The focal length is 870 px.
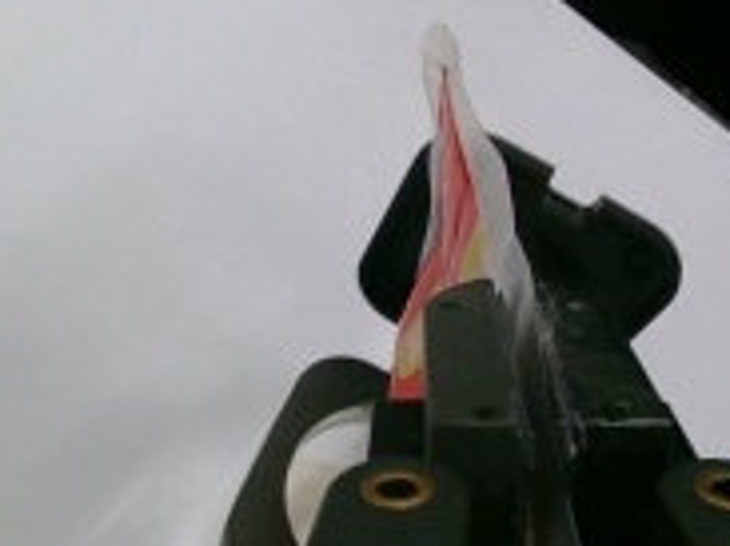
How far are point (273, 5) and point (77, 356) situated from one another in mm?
212

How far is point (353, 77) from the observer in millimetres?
432

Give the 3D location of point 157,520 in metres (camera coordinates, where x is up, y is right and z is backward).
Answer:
(-0.084, -0.070, -0.294)

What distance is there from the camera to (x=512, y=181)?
204 mm

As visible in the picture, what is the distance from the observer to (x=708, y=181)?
1.541 ft

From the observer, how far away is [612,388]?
0.279 feet

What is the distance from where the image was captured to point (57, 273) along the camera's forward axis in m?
0.333

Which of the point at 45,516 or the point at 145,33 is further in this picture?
the point at 145,33

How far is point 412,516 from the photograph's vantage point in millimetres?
71

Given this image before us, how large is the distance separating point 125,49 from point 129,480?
0.653ft

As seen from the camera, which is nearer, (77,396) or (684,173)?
(77,396)

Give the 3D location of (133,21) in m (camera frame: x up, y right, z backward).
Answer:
(0.113, -0.104, -0.410)

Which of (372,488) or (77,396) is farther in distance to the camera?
(77,396)

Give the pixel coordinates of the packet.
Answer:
[456, 197]

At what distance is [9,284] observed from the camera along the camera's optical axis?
0.325m

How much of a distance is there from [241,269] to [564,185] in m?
0.175

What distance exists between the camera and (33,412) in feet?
0.991

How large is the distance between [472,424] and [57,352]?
10.37 inches
